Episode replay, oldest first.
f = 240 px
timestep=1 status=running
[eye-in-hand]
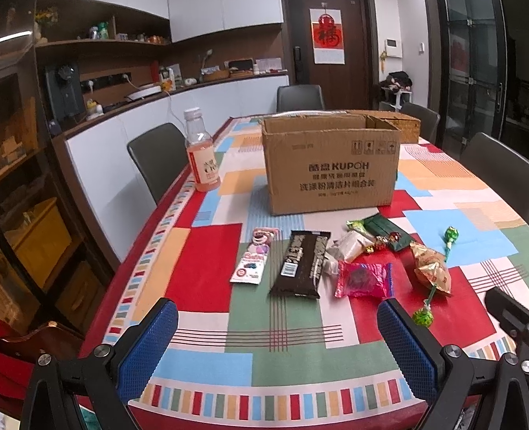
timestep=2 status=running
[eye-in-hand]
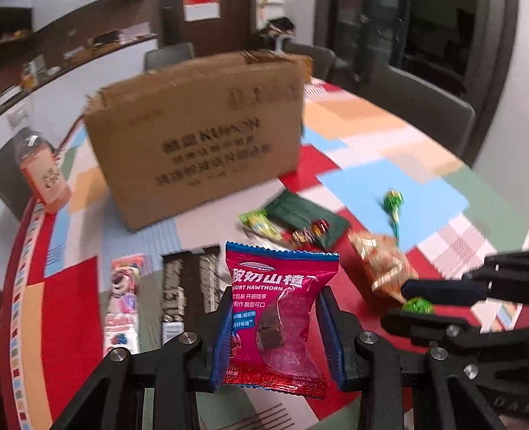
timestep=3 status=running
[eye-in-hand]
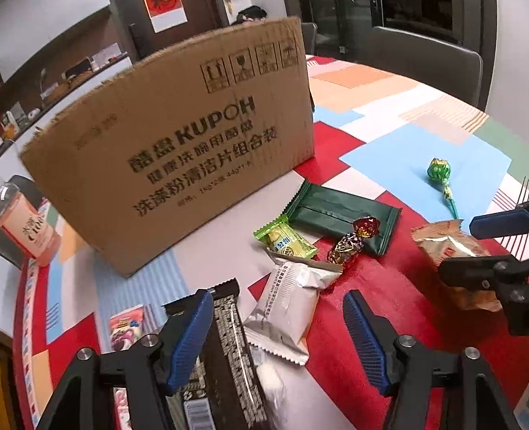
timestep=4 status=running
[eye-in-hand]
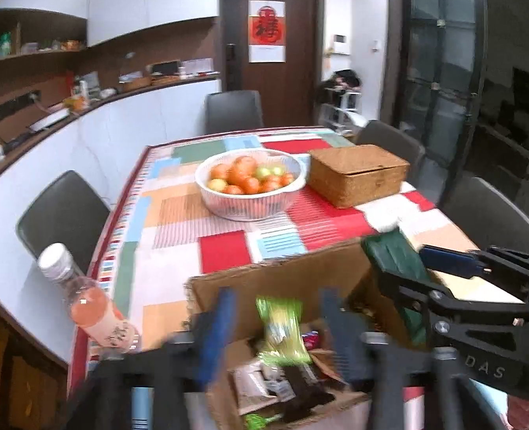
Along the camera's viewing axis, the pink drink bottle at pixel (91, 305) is 21 cm out.
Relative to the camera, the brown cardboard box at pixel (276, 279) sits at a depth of 24 cm.
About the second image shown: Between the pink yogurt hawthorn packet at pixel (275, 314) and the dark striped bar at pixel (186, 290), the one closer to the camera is the pink yogurt hawthorn packet.
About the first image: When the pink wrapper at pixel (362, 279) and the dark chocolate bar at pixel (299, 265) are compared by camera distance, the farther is the dark chocolate bar.
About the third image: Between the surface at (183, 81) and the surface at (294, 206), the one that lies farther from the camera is the surface at (294, 206).
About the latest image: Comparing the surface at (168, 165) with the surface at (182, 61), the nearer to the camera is the surface at (168, 165).
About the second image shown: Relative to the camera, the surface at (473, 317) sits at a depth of 16 cm.
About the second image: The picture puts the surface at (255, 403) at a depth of 14 cm.
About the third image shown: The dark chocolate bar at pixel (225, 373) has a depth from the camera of 12 cm.
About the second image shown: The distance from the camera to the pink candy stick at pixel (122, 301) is 19 cm.
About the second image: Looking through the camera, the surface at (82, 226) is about 27 cm away.
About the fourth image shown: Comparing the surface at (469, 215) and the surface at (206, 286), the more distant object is the surface at (469, 215).
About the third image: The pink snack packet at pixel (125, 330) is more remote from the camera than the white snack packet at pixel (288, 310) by 2 cm.
